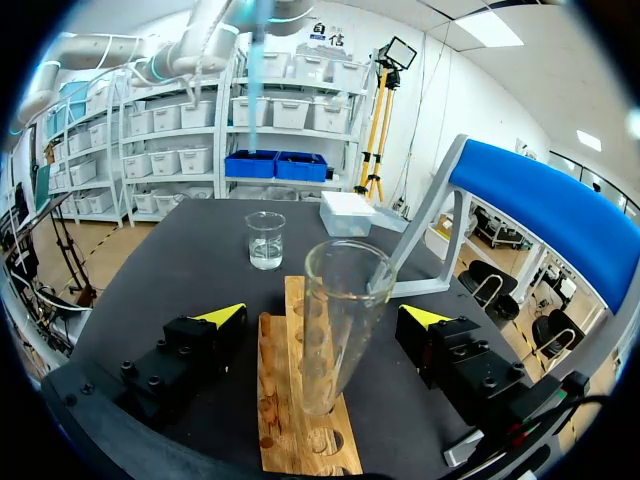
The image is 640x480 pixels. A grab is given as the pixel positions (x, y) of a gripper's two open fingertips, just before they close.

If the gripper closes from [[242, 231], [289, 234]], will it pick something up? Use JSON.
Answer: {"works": true}

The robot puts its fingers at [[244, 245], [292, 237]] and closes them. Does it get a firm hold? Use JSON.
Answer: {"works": true}

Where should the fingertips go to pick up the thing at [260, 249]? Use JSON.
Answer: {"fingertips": [[239, 236], [290, 235]]}

